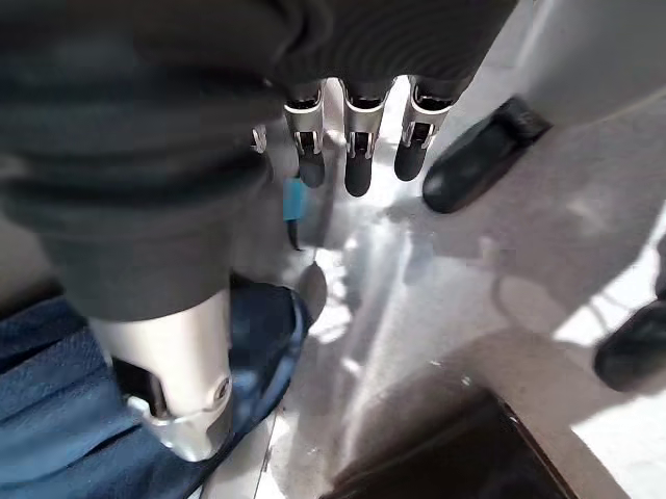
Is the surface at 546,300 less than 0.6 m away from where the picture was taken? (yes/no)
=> yes
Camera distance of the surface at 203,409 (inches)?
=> 3.4 in, roughly.
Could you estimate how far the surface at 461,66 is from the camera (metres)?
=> Somewhere near 0.078 m.
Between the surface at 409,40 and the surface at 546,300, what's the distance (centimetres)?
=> Estimated: 46.2 cm.
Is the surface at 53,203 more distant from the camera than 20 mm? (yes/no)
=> yes
